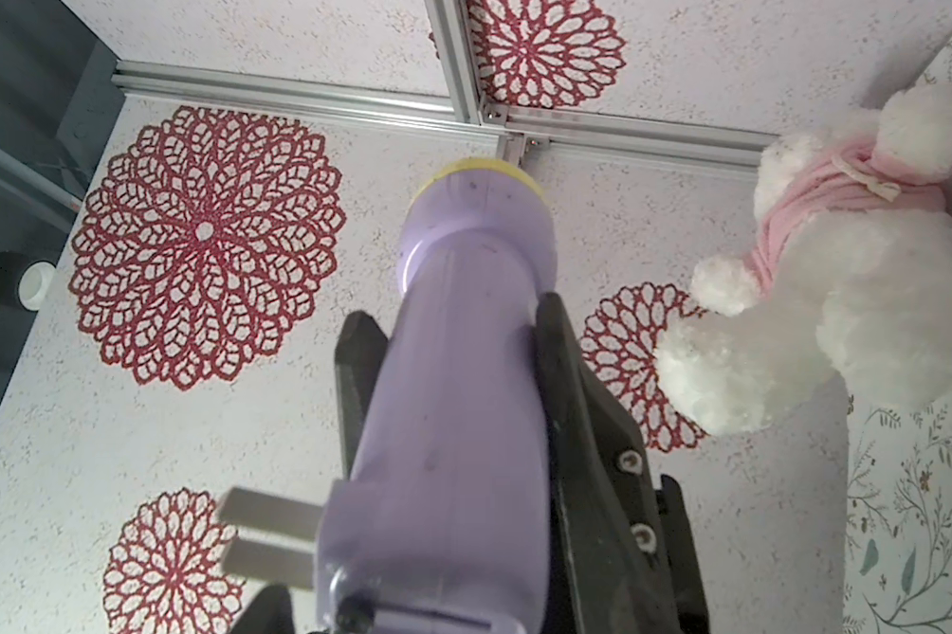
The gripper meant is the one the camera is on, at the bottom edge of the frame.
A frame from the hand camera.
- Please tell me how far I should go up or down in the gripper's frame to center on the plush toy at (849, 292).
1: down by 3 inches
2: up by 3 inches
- 1
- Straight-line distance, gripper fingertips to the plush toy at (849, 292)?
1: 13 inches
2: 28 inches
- 1
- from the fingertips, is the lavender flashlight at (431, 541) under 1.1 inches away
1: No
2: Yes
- 2
